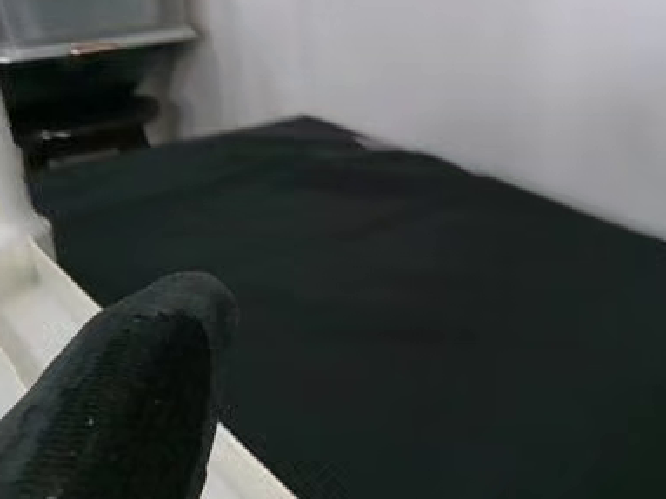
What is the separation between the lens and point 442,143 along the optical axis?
2.513 ft

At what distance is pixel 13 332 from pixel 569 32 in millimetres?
467

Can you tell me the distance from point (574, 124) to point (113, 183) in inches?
19.29

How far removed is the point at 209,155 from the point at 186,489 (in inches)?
30.25

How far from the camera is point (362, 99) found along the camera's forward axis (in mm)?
861

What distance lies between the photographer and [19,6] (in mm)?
1053

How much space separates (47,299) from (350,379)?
0.209m

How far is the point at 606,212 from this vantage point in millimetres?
587

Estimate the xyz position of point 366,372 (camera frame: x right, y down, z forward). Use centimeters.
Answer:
(2.0, 6.9, 40.6)

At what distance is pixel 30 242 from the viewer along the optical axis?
54.5 cm

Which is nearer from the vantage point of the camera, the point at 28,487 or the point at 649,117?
the point at 28,487

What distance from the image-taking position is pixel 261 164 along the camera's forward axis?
0.792 metres

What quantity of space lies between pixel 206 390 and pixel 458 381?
0.317m

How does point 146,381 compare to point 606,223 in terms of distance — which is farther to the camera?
point 606,223

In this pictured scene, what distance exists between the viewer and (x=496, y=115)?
68.0 centimetres

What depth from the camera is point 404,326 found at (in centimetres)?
44.7

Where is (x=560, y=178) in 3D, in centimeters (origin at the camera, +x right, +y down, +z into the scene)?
(20.8, -6.5, 62.4)

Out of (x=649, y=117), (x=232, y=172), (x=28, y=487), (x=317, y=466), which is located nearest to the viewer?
(x=28, y=487)

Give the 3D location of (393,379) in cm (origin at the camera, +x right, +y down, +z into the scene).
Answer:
(3.5, 7.2, 39.8)

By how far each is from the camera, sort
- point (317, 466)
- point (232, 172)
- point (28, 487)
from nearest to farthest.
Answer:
point (28, 487) < point (317, 466) < point (232, 172)

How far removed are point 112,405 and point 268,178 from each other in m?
0.697

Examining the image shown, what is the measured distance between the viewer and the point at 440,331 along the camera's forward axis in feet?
1.441
